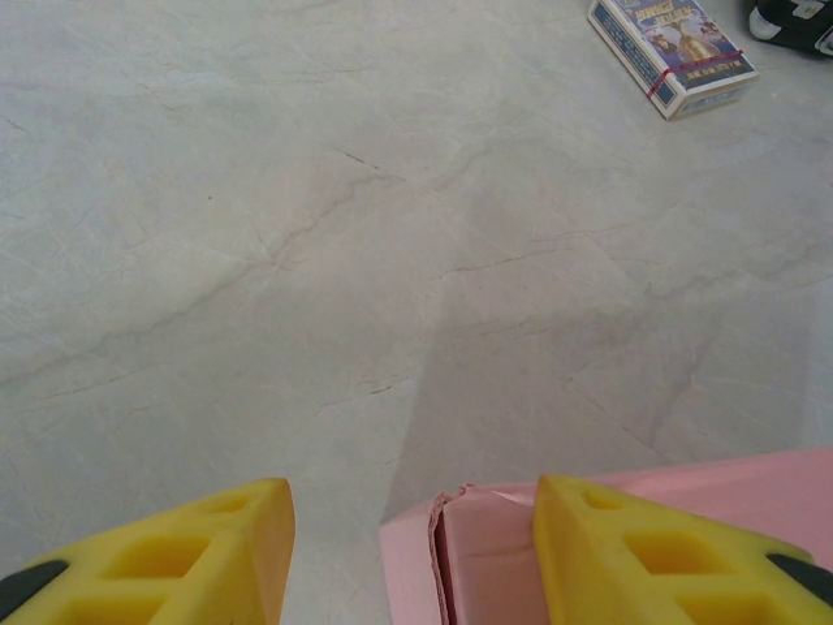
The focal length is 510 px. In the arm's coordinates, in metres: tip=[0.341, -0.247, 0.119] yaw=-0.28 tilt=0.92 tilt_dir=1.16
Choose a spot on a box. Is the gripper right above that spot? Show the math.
Box: pixel (686, 65)
Spot straight below the gripper: (363, 534)
Error right in the picture: about 0.169 m
Error up in the picture: about 0.238 m
Picture right, in the arm's axes = (cos(yaw), sin(yaw)) = (cos(-0.28), sin(-0.28)) = (0.961, -0.276)
Picture up, in the arm's axes = (-sin(yaw), cos(yaw)) = (0.276, 0.961)
Move = error right * picture right + error up * picture up = 0.169 * (0.961, -0.276) + 0.238 * (0.276, 0.961) = (0.228, 0.182) m
Goal = tip + move = (0.341, -0.247) + (0.228, 0.182) = (0.569, -0.065) m
Distance to move = sqrt(0.228^2 + 0.182^2) = 0.292 m
Lined up (within 0.02 m)? 0.292 >= 0.02, so no
